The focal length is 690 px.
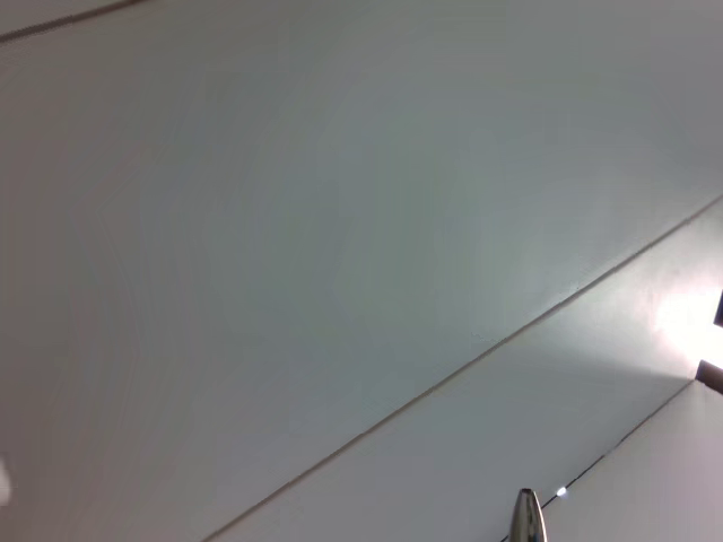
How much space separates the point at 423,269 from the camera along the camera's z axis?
1.892 feet

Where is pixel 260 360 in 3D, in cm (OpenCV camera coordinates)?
(-6.9, 6.4, 50.6)

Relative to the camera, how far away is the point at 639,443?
3.508 ft

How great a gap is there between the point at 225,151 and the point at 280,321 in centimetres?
14.0

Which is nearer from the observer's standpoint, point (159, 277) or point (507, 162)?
point (159, 277)

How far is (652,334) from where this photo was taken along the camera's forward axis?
95.6cm

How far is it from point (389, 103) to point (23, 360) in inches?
11.16

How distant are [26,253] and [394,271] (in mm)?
277

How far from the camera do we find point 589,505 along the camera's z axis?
991 millimetres

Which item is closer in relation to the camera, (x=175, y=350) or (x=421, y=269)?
(x=175, y=350)

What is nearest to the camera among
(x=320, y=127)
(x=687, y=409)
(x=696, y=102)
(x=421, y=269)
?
(x=320, y=127)

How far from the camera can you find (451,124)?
523mm

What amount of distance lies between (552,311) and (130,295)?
48.4cm

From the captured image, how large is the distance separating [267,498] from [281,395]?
10.6cm

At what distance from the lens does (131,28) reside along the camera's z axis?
0.355 metres

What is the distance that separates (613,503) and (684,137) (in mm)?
529

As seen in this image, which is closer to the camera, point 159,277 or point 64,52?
point 64,52

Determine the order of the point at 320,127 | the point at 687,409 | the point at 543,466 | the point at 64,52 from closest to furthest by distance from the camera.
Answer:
1. the point at 64,52
2. the point at 320,127
3. the point at 543,466
4. the point at 687,409

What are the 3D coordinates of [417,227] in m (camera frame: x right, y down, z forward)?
(0.051, -0.037, 0.550)

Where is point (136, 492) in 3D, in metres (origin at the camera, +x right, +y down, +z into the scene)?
(-0.154, 0.155, 0.490)

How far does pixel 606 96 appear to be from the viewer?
63.4 centimetres

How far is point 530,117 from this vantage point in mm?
578

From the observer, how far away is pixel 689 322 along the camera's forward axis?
1.025m
